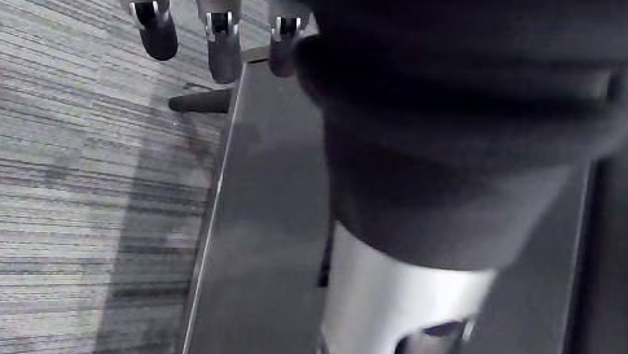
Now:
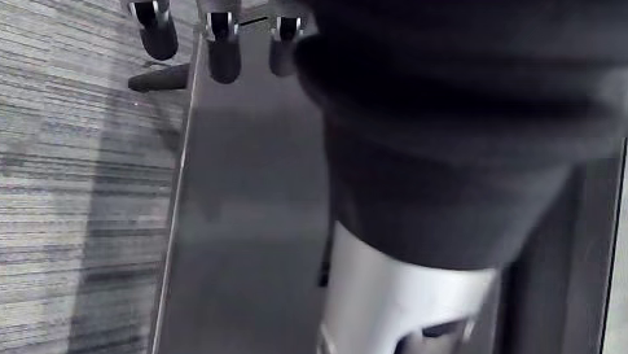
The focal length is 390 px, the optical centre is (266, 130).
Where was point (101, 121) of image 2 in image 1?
[140, 139]
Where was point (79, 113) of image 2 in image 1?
[121, 130]
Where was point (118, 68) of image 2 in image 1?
[160, 88]
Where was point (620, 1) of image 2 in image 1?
on the gripper
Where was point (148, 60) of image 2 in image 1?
[188, 81]
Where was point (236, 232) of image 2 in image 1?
[269, 263]
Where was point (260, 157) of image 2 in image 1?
[298, 188]
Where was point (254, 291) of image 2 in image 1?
[285, 326]
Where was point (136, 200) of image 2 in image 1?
[167, 218]
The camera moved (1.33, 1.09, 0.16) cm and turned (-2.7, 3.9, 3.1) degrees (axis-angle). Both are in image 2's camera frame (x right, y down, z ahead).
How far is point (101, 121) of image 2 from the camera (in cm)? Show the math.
Match in image 1: (140, 139)
Lens distortion: small
Corrected for the turn = (140, 139) rotated by (2.7, -3.9, -3.1) degrees = (110, 128)
Shift in x = 110 - 101 = 9 px, too small to triangulate
Depth by eye: about 61.9 cm
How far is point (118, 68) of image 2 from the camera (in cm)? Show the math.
Match in image 1: (160, 88)
Lens distortion: small
Corrected for the turn = (160, 88) rotated by (2.7, -3.9, -3.1) degrees = (127, 75)
Shift in x = 127 - 118 = 9 px, too small to triangulate
Depth by eye: about 63.2 cm
